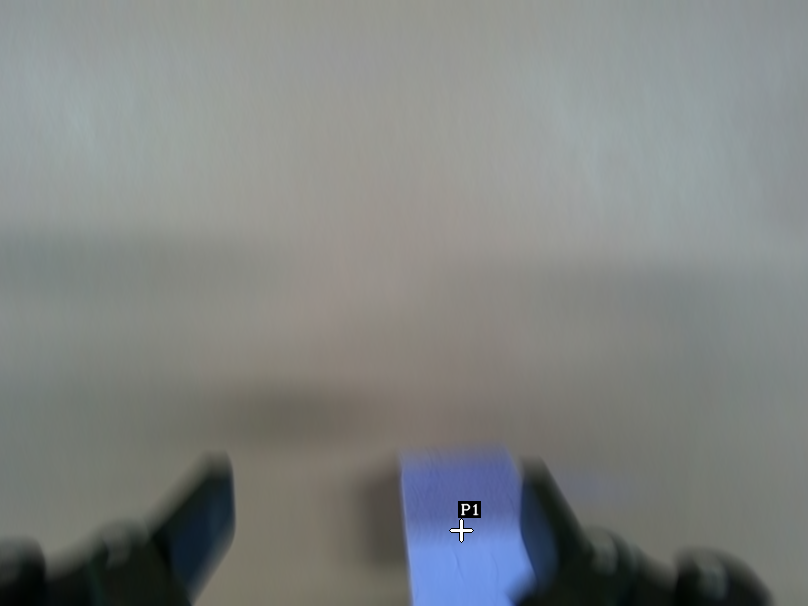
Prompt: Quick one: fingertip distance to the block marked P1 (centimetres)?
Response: ~6.5 centimetres

